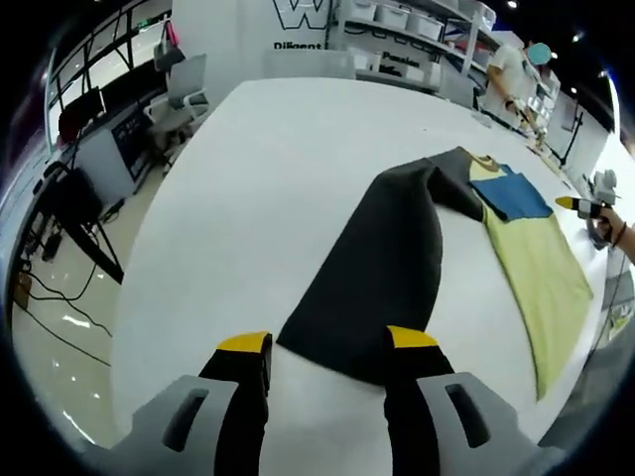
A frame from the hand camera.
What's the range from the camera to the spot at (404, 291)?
149mm
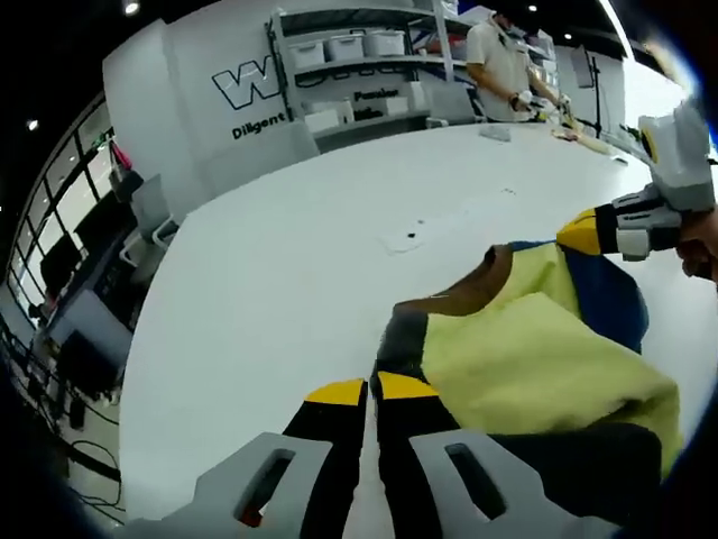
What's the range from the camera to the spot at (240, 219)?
462mm
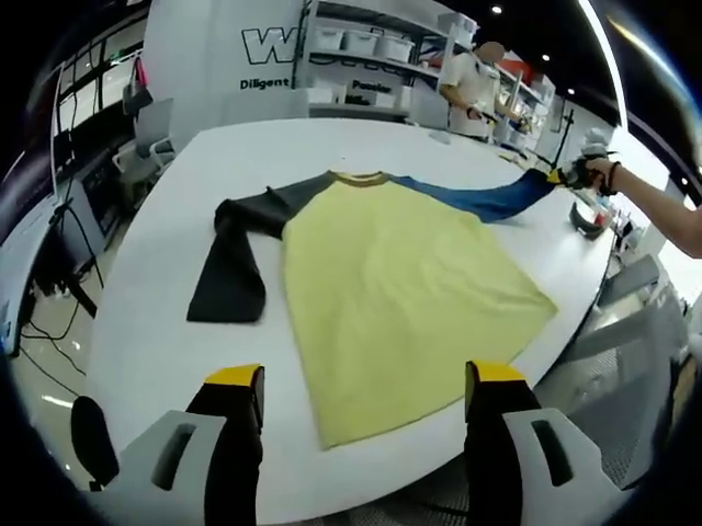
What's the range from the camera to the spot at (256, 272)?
243mm
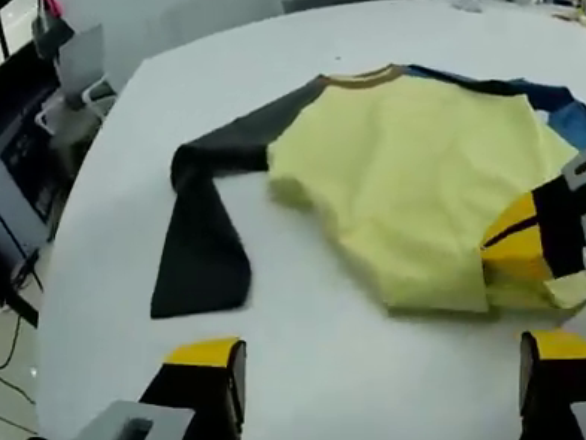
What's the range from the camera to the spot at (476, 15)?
702mm
